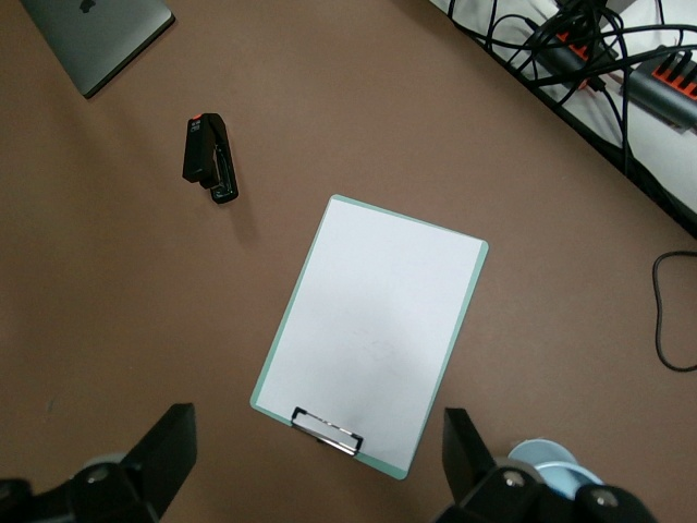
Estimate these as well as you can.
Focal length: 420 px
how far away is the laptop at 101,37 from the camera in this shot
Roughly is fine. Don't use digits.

seventy-four centimetres

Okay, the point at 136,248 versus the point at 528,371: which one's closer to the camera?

the point at 528,371

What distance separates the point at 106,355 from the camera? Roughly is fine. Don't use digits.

sixty-three centimetres

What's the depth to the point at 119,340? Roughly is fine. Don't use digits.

sixty-three centimetres

